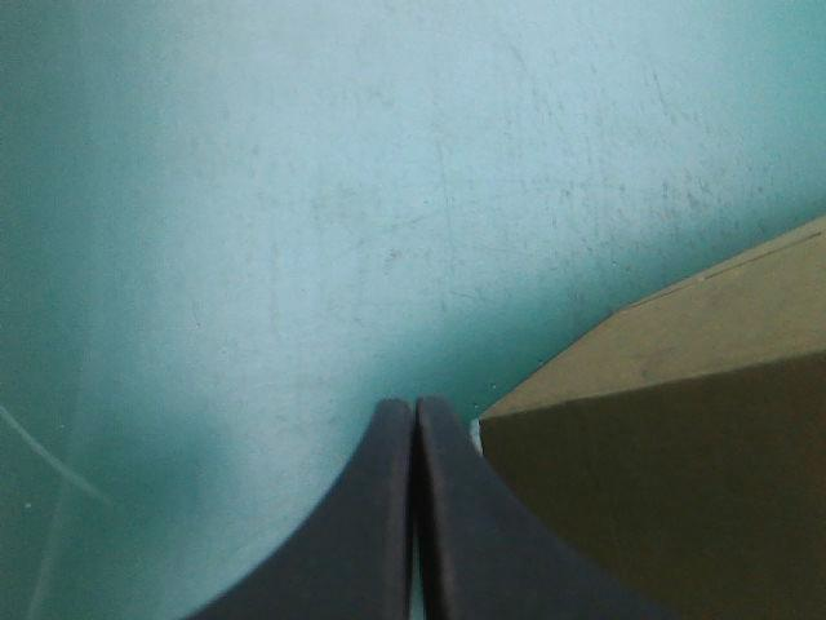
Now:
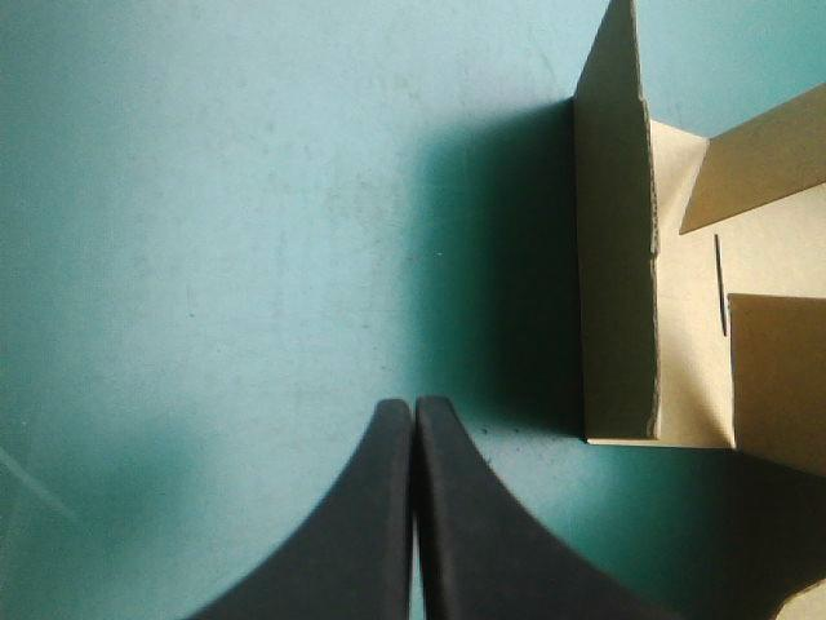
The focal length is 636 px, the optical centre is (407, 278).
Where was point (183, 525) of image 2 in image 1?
[204, 504]
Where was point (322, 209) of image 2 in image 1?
[308, 218]
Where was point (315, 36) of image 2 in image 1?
[292, 60]
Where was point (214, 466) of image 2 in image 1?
[227, 452]
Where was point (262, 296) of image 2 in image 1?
[259, 300]
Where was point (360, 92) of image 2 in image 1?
[337, 107]
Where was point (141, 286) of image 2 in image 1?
[151, 299]
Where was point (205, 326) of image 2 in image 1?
[210, 330]
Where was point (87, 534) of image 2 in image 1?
[121, 515]
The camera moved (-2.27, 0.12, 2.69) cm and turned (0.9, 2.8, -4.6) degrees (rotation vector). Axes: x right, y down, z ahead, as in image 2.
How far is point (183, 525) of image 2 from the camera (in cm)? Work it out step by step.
Same point in image 1: (204, 504)
Lens distortion: small
Without the rotation = (204, 504) rotated by (-0.9, -2.8, 4.6) degrees = (150, 501)
Shift in x = 150 - 183 = -33 px
Pixels from centre = 150 - 407 = -257 px
Depth = (focal length * move right - pixels from centre * move ahead) / shift = (636 * (-2.27) - (-257) * 2.69) / (-33) = (-1443.72 - (-691.33)) / (-33) = -752.39 / (-33) = 22.8 cm
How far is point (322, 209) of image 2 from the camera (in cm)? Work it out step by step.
Same point in image 1: (308, 218)
Lens distortion: small
Without the rotation = (308, 218) rotated by (-0.9, -2.8, 4.6) degrees = (281, 219)
Shift in x = 281 - 322 = -41 px
Pixels from centre = 281 - 407 = -126 px
Depth = (focal length * move right - pixels from centre * move ahead) / shift = (636 * (-2.27) - (-126) * 2.69) / (-41) = (-1443.72 - (-338.94)) / (-41) = -1104.78 / (-41) = 26.9 cm
